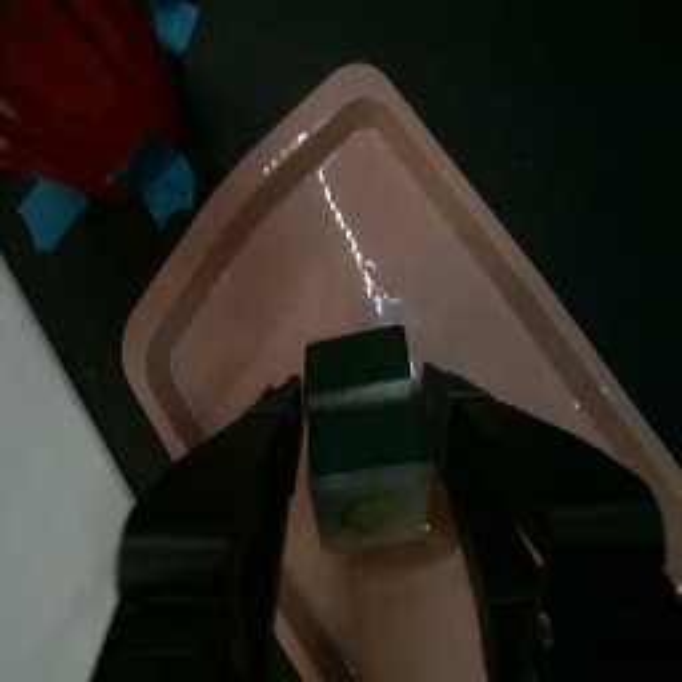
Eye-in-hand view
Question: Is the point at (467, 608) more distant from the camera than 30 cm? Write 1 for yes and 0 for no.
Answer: 0

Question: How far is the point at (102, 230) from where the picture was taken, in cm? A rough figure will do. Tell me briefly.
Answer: About 19 cm from the camera.

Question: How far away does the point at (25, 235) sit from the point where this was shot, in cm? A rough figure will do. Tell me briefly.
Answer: That's 20 cm.

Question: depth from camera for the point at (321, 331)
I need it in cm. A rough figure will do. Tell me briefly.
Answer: It's about 18 cm away.

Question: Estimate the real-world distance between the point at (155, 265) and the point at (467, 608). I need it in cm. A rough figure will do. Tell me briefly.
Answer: My estimate is 17 cm.

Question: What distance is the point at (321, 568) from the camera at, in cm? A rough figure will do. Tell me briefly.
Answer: About 17 cm from the camera.

